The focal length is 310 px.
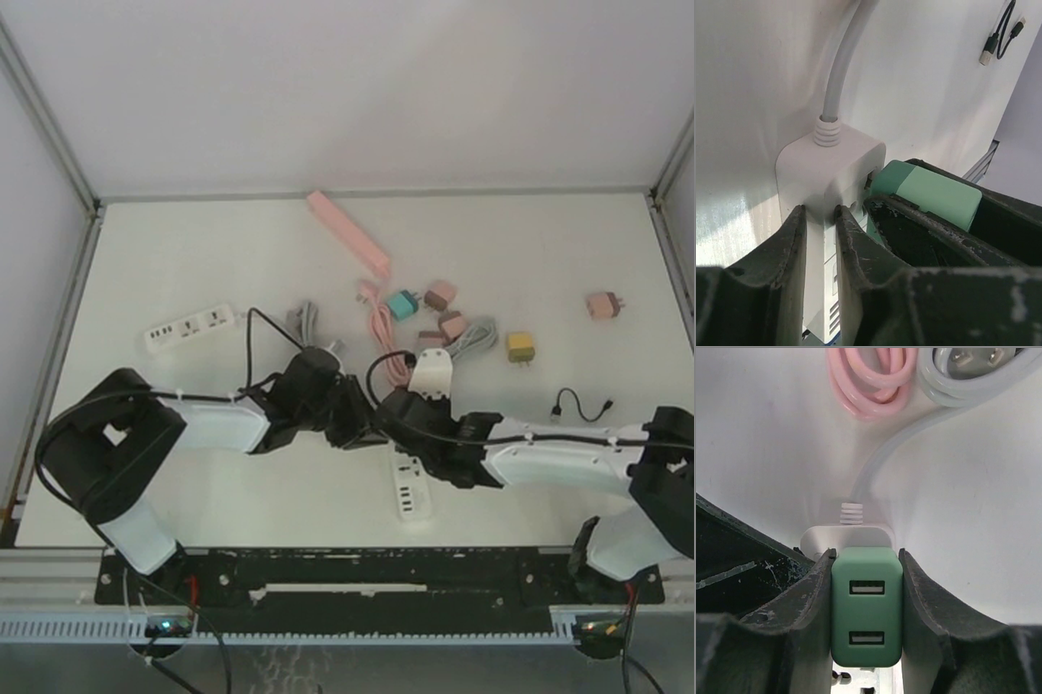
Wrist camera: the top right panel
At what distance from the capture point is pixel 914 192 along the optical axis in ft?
0.472

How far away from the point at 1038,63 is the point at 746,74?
0.608 meters

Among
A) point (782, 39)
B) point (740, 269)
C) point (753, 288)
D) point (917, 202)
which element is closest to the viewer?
point (753, 288)

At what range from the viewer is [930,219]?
5.32 inches

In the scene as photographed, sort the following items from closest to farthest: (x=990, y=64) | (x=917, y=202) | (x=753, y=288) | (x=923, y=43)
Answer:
(x=753, y=288)
(x=917, y=202)
(x=923, y=43)
(x=990, y=64)

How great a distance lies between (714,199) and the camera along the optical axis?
0.119m

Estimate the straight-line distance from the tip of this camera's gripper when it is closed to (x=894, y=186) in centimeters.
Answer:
3.7

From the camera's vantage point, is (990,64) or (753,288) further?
(990,64)

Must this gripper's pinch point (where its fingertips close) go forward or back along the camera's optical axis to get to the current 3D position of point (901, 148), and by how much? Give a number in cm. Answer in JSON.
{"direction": "forward", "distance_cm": 11.7}

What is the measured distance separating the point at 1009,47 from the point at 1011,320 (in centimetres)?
45.2

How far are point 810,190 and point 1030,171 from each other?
0.640m

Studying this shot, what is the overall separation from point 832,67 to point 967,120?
29.4 cm

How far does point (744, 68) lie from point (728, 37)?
12mm

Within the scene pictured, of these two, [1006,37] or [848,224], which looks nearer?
[848,224]

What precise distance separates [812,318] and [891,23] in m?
0.179

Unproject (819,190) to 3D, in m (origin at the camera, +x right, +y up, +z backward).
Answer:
(-0.021, -0.007, -0.131)

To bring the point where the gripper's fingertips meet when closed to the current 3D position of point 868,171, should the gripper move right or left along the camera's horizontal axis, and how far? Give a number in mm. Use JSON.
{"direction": "right", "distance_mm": 23}

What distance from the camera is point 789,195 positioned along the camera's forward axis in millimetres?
145

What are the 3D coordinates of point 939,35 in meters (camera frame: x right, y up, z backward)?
(0.049, 0.098, -0.230)

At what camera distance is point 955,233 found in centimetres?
13.2

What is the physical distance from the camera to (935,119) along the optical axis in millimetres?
301

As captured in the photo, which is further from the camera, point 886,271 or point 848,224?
point 848,224

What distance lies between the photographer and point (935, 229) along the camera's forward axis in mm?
132

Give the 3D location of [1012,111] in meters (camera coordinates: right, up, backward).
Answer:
(0.275, 0.119, -0.644)

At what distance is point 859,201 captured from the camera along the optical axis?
156 millimetres

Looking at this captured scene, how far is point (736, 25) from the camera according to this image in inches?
3.79

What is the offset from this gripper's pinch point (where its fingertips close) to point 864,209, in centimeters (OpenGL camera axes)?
(2.1, -0.1, -1.5)
